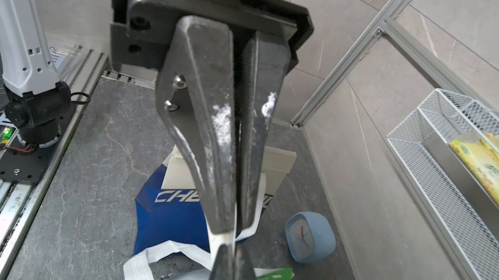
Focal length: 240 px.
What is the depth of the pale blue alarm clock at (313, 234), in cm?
54.1
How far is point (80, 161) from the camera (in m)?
0.498
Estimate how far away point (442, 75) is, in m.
0.533
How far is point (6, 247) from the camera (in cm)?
37.5
